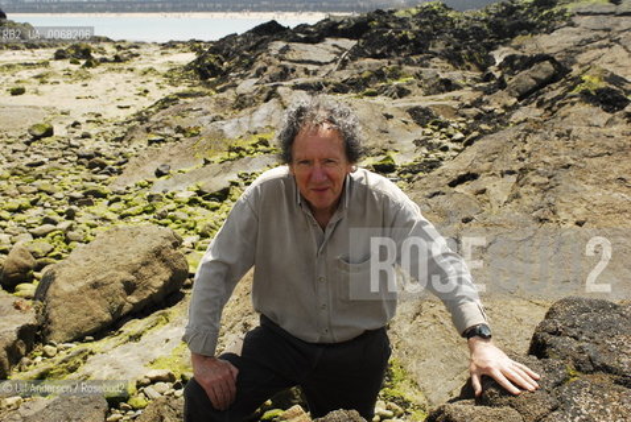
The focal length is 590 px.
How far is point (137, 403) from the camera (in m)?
5.121
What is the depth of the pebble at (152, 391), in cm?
520.7
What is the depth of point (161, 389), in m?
5.293
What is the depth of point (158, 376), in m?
5.410
